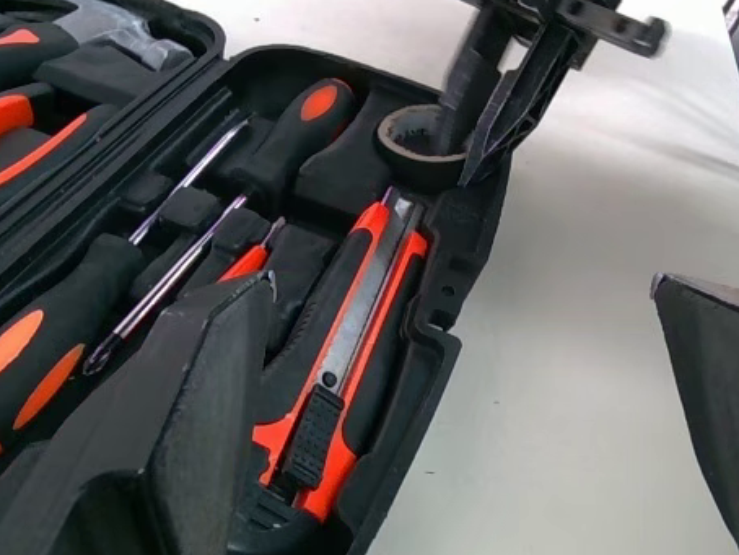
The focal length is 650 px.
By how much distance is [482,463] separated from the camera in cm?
19.8

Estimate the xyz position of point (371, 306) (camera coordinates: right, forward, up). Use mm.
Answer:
(1, 215, -10)

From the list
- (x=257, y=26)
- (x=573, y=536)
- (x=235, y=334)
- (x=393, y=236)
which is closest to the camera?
(x=235, y=334)

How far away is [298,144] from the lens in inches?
10.45

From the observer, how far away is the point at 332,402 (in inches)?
7.37

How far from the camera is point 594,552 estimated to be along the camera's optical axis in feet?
0.598

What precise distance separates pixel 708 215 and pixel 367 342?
201mm

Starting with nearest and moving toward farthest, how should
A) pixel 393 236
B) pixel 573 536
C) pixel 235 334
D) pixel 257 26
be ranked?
1. pixel 235 334
2. pixel 573 536
3. pixel 393 236
4. pixel 257 26

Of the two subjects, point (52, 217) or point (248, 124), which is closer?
point (52, 217)

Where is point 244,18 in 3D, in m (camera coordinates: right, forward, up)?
(-0.068, 0.359, 0.143)

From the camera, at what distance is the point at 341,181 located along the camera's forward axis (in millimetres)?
255

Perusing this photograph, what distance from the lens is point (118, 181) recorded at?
238mm

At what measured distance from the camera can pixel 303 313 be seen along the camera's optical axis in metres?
0.209

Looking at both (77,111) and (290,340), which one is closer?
(290,340)

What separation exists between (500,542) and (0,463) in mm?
137

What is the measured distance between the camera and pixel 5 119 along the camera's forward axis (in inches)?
10.15

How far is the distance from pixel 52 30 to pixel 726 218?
32.9 cm

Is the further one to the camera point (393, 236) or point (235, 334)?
point (393, 236)

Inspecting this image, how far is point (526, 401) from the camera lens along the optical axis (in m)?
0.217

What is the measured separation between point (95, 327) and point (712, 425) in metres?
0.178

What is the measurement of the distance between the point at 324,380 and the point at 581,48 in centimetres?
16.2

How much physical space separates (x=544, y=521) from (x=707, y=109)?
0.297 m

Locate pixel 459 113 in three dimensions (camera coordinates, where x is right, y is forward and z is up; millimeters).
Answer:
(38, 266, 68)
